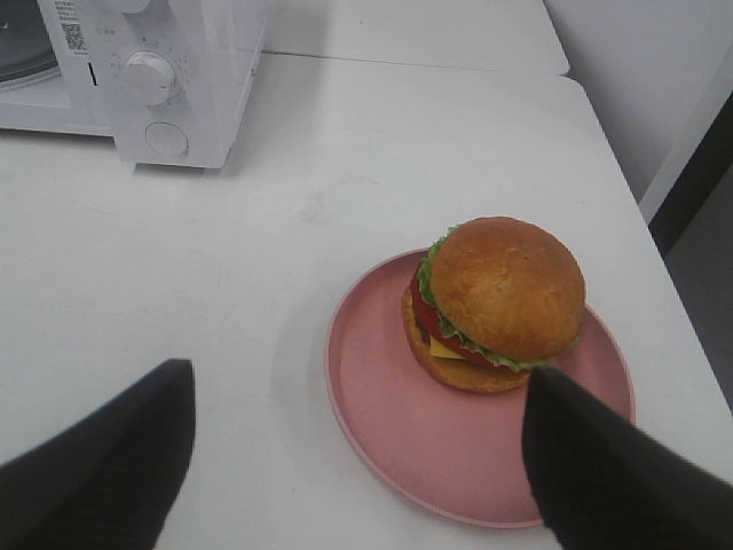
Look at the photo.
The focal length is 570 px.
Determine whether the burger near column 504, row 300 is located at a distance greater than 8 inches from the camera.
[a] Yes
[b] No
a
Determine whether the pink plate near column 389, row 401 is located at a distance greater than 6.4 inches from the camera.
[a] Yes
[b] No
a
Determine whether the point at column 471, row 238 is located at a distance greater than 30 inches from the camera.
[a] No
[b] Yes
a
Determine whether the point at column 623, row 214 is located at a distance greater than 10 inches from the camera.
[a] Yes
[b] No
a
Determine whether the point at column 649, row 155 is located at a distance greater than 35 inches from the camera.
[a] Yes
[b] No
b
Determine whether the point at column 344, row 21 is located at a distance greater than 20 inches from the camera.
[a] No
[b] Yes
b
